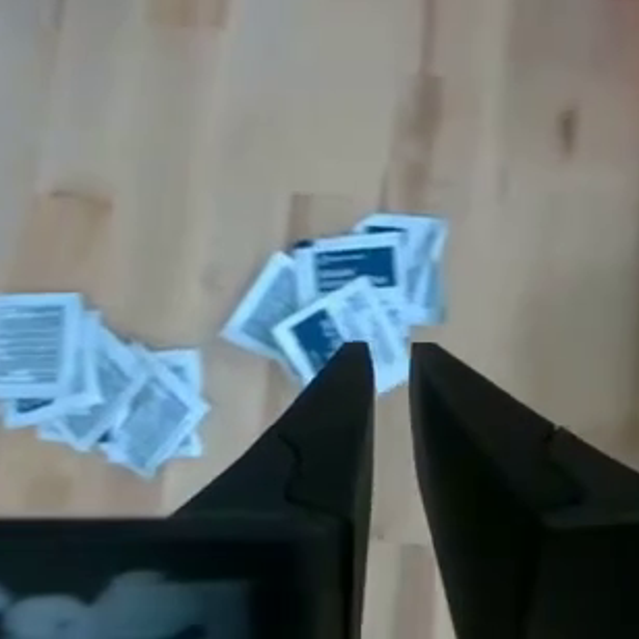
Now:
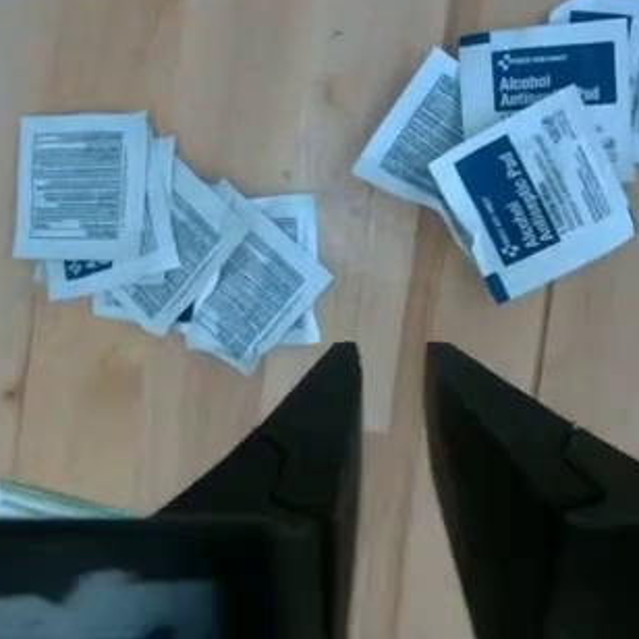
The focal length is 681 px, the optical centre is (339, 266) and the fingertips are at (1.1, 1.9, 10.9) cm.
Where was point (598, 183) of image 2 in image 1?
[386, 338]
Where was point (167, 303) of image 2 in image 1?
[91, 429]
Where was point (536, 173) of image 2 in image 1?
[345, 333]
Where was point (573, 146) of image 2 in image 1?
[369, 314]
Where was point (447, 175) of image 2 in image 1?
[285, 336]
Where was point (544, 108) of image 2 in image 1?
[349, 290]
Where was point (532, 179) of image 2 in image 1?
[342, 337]
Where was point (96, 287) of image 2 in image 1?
[40, 418]
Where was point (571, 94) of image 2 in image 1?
[366, 280]
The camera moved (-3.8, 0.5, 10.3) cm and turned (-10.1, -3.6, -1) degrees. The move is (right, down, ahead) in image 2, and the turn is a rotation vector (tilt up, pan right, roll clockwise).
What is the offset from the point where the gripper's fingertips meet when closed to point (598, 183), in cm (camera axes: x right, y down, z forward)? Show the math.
Match in image 1: (386, 338)
Lens distortion: small
Corrected for the turn = (386, 338) rotated by (10.1, 3.6, 1) degrees = (429, 219)
Shift in x = 429 - 598 = -169 px
Pixels from centre = 429 - 339 = 90 px
Depth = (focal length · move right - pixels from centre · move ahead) / shift = (681 · (-3.8) - 90 · 10.3) / (-169) = (-2587.8 - 927) / (-169) = -3514.8 / (-169) = 20.8 cm
Right of the camera = (x - centre x) · depth / focal length = (598 - 339) · 20.8 / 681 = 7.9 cm
Down from the camera = (y - centre y) · depth / focal length = (183 - 266) · 20.8 / 681 = -2.5 cm
From the fingertips = (right, down, depth) - fingertips = (7.9, -2.5, 20.8) - (1.1, 1.9, 10.9) = (6.8, -4.4, 9.9) cm
Between the fingers? no
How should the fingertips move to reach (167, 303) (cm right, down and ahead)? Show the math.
Match in image 1: (91, 429)
Lens distortion: small
Corrected for the turn = (91, 429) rotated by (10.1, 3.6, 1) degrees = (142, 300)
Shift in x = 142 - 167 = -25 px
Pixels from centre = 142 - 339 = -197 px
Depth = (focal length · move right - pixels from centre · move ahead) / shift = (681 · (-3.8) - (-197) · 10.3) / (-25) = (-2587.8 - (-2029.1)) / (-25) = -558.7 / (-25) = 22.3 cm
Right of the camera = (x - centre x) · depth / focal length = (167 - 339) · 22.3 / 681 = -5.6 cm
Down from the camera = (y - centre y) · depth / focal length = (303 - 266) · 22.3 / 681 = 1.2 cm
From the fingertips = (right, down, depth) - fingertips = (-5.6, 1.2, 22.3) - (1.1, 1.9, 10.9) = (-6.7, -0.7, 11.4) cm
Between the fingers? no
